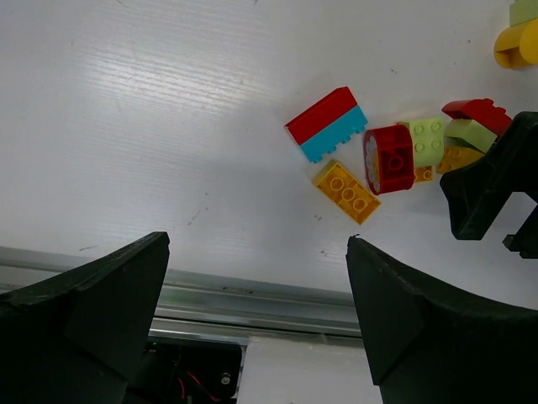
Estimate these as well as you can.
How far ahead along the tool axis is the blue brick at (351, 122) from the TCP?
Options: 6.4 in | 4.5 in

6.4 in

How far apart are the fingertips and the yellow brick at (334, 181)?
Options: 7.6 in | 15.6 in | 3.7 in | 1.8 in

7.6 in

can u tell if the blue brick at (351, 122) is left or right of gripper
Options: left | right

right

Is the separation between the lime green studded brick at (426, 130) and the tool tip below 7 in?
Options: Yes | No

No

